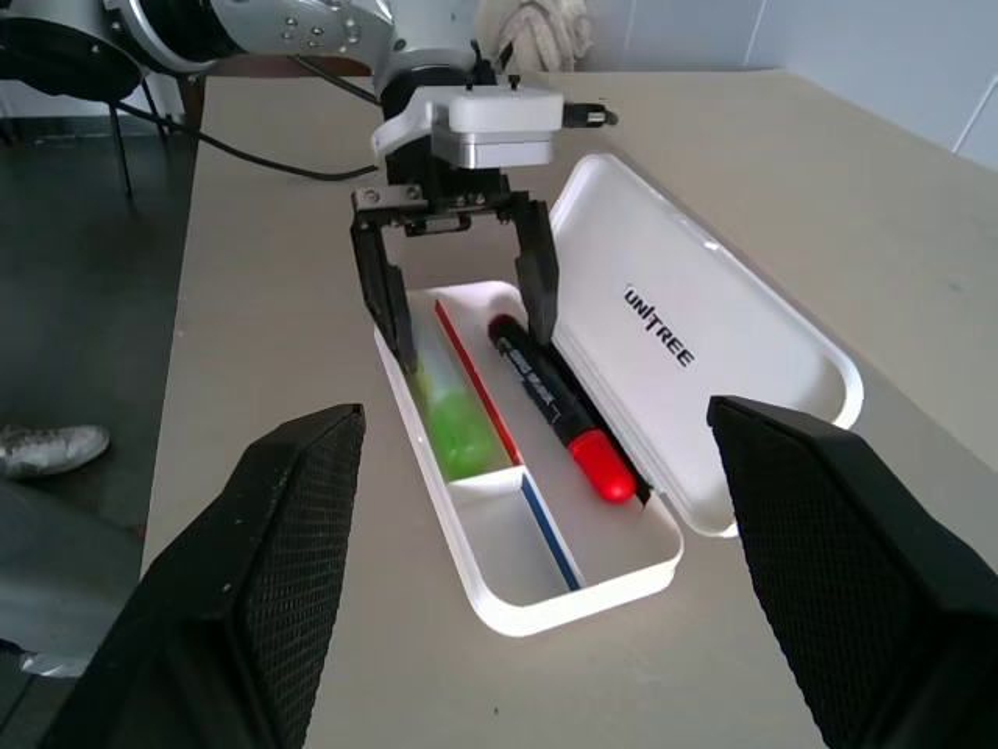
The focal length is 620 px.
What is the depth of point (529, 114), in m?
0.231
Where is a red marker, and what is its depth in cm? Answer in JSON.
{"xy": [566, 414], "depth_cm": 29.2}
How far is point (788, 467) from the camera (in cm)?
7.8
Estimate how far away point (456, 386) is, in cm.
29.9
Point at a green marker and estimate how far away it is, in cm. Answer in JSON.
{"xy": [459, 429], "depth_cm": 27.5}
